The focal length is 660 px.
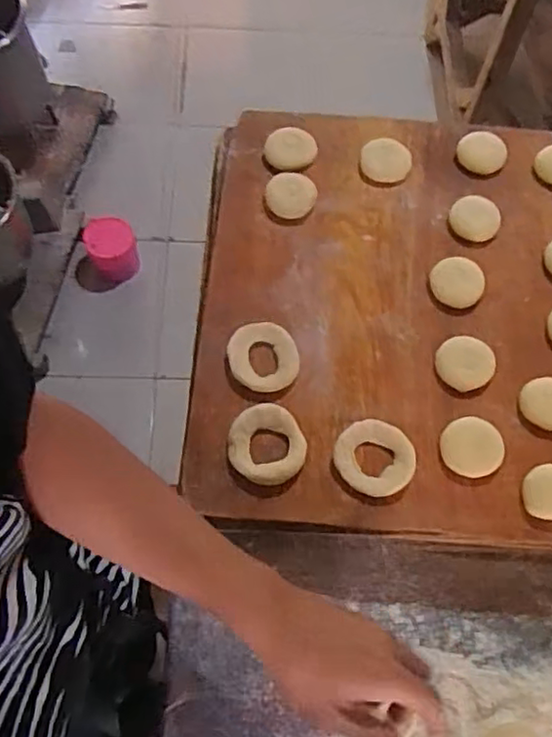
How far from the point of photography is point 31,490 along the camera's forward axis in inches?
17.95

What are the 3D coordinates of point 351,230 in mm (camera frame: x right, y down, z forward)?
(72, -131, 628)

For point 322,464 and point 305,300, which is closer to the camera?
point 322,464

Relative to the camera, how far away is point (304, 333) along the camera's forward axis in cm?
59.1

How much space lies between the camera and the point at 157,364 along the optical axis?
1.632 meters

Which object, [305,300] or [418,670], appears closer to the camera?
[418,670]

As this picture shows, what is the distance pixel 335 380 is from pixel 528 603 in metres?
0.252

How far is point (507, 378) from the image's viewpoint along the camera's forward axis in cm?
56.1

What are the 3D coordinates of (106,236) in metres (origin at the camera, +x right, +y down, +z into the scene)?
(-0.420, -0.326, 1.653)

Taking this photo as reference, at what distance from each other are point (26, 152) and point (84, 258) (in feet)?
0.964

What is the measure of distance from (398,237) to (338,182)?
9.2 centimetres

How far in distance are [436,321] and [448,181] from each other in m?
0.160

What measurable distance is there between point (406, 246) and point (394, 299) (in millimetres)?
56

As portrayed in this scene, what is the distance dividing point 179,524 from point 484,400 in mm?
277

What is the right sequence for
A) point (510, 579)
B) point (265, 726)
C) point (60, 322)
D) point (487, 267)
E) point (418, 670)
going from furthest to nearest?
point (60, 322) → point (487, 267) → point (510, 579) → point (265, 726) → point (418, 670)

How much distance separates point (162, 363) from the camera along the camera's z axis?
1633mm

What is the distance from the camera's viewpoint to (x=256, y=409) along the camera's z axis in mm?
552

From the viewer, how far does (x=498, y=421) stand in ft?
1.801

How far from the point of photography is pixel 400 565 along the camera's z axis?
56.4 centimetres

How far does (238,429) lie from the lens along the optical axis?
546 mm

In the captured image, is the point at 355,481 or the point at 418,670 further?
the point at 355,481

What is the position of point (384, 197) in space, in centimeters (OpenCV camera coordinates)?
(10.6, -16.5, 64.0)

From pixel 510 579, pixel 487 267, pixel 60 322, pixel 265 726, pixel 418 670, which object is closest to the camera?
pixel 418 670
